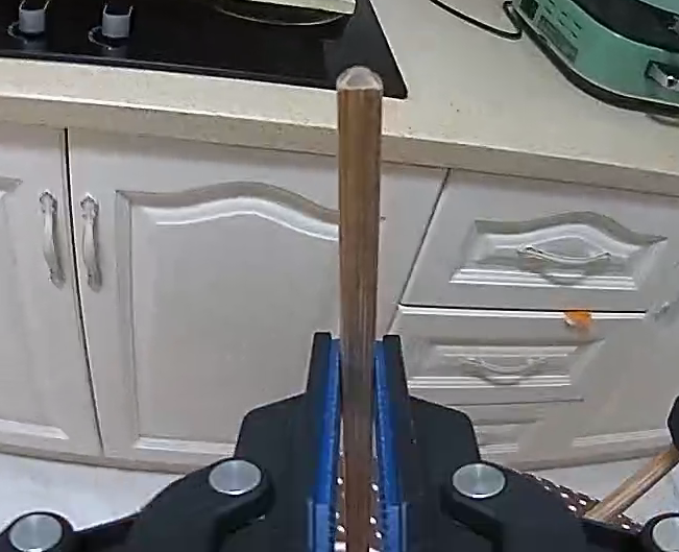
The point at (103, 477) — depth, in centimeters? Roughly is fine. 108
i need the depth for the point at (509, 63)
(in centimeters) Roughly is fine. 82
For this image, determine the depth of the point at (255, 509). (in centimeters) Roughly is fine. 8
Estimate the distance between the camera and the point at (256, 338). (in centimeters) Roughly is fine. 83
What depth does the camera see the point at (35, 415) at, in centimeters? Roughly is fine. 94
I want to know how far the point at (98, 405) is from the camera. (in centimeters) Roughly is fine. 92
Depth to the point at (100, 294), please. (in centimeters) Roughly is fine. 75
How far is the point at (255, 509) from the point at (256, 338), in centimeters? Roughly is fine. 76
